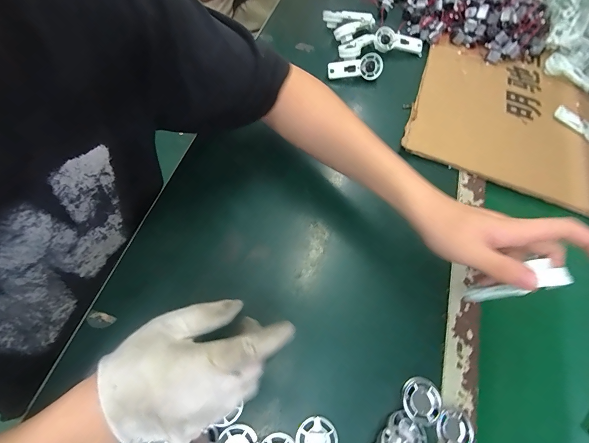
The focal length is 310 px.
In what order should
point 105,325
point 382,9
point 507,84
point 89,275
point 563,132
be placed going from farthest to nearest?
point 382,9
point 507,84
point 563,132
point 89,275
point 105,325

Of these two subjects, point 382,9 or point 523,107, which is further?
point 382,9

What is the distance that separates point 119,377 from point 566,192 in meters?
0.585

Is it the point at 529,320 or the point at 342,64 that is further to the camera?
the point at 342,64

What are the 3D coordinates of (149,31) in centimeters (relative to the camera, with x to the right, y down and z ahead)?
(-11.0, -14.4, 23.7)

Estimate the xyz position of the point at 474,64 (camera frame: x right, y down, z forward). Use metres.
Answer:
(0.346, -0.302, 0.600)

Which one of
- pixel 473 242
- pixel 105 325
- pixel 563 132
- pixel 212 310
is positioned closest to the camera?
pixel 212 310

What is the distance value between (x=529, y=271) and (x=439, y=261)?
144 millimetres

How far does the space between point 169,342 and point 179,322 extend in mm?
17

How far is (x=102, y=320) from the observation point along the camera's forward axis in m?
0.346

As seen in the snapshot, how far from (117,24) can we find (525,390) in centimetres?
56.9

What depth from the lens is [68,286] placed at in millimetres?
373

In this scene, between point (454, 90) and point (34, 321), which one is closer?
point (34, 321)

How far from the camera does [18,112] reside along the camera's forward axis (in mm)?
204

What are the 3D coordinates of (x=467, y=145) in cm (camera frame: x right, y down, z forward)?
(27.1, -11.8, 48.9)

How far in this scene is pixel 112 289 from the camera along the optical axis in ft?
1.160

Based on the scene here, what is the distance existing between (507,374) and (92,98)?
54.3 cm

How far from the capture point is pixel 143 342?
0.796ft

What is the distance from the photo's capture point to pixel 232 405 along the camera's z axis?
0.249 meters

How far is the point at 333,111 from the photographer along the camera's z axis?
36.5cm

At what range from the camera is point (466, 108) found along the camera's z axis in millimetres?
543

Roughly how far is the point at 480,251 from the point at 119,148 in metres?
0.365

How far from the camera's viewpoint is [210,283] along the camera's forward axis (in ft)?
1.288
